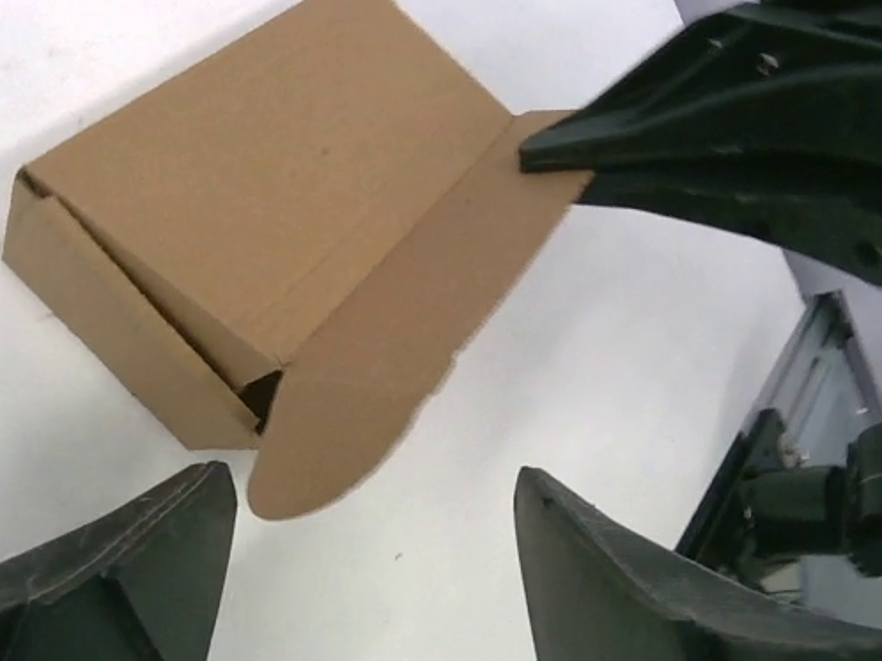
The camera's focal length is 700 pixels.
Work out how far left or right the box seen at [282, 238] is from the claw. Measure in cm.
Estimate: 3.0 cm left.

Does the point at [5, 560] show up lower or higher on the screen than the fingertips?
The point at [5, 560] is lower in the frame.

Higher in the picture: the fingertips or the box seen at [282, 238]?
In the picture, the box seen at [282, 238] appears higher than the fingertips.

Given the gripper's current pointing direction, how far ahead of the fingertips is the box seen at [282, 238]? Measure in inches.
It's 3.6 in.

